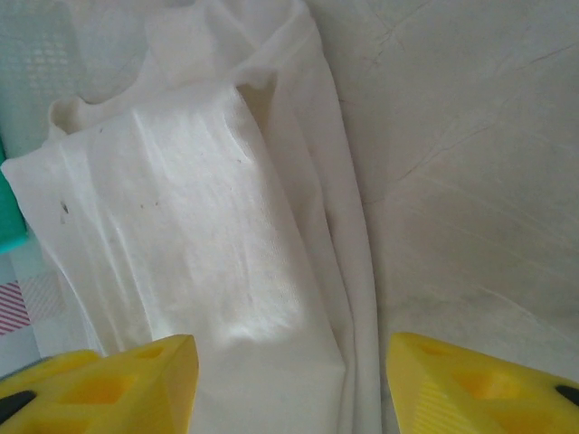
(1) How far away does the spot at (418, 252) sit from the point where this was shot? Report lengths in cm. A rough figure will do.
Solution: Its depth is about 12 centimetres.
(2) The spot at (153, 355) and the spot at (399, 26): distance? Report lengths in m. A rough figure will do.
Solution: Roughly 0.11 metres.
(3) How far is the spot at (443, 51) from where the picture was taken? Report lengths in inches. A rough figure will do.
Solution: That's 4 inches.
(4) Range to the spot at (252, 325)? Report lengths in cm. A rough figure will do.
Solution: It's roughly 15 centimetres from the lens.
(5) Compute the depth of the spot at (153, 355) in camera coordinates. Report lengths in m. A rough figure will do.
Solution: It's roughly 0.08 metres from the lens.
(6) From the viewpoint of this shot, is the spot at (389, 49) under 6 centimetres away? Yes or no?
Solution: No
